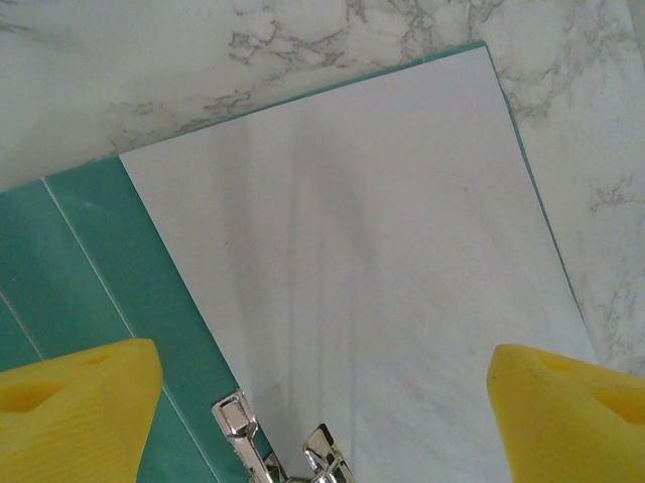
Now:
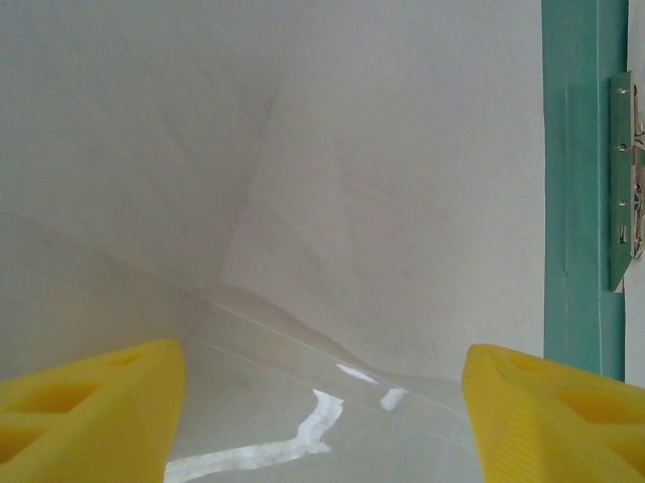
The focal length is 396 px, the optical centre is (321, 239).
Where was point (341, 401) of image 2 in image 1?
out of view
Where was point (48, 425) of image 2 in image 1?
on the gripper
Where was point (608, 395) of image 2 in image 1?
on the gripper
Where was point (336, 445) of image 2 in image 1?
out of view
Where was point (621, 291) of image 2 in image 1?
out of view
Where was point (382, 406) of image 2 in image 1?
out of view
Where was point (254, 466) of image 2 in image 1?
out of view
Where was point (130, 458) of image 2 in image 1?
on the gripper
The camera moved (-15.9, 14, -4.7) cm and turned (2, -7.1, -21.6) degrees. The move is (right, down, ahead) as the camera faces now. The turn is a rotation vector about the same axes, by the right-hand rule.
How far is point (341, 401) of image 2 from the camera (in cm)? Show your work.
Match in image 1: out of view, so can't triangulate
Depth: about 11.9 cm
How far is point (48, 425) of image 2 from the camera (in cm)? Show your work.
Match in image 1: it moves with the camera, so can't triangulate
Depth: about 5.8 cm
